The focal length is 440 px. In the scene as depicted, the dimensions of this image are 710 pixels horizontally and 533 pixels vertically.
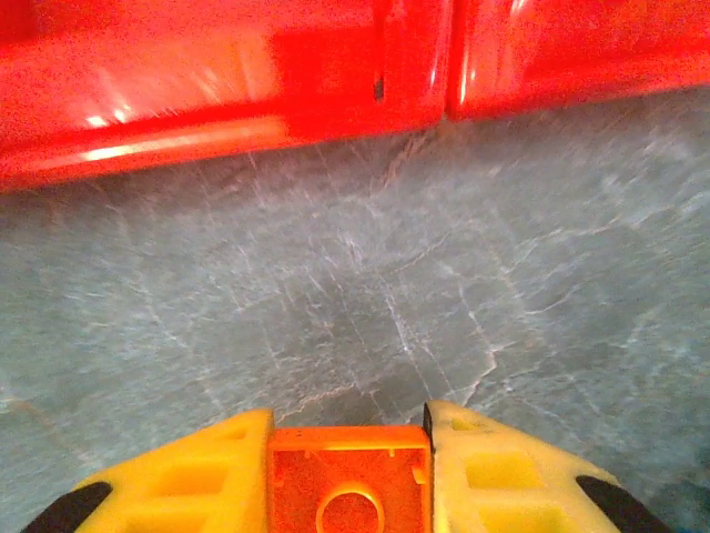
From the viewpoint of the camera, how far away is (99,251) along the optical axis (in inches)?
5.03

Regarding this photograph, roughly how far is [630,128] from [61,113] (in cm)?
15.6

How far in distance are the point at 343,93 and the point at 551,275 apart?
0.082 metres

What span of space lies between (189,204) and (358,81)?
64 millimetres

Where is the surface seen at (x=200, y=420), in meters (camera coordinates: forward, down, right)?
(0.124, 0.044, -0.043)

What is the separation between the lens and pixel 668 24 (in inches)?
3.83

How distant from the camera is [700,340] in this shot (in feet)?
0.425

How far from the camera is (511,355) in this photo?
12.8 cm

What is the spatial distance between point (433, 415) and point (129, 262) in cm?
9.7

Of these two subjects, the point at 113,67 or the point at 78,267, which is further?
the point at 78,267

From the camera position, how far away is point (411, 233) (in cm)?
13.0

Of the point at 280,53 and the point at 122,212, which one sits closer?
the point at 280,53

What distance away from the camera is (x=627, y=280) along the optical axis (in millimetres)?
131

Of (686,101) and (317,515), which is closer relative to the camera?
(317,515)

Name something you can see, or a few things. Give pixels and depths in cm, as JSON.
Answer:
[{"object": "counter", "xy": [355, 289], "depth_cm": 12.9}, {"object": "orange brick", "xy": [348, 489], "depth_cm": 7.8}]

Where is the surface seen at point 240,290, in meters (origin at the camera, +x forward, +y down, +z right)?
(0.128, 0.007, -0.032)

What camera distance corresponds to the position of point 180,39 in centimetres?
8.7

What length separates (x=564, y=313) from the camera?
0.129m
